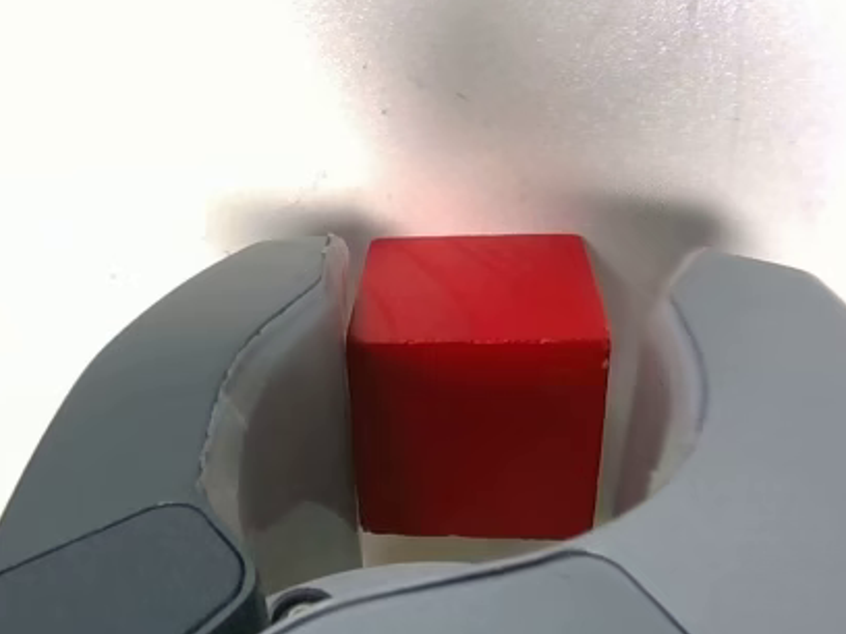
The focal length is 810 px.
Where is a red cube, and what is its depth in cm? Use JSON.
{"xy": [477, 338], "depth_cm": 12.0}
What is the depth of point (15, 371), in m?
0.188
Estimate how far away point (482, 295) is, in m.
0.132
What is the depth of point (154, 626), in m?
0.066
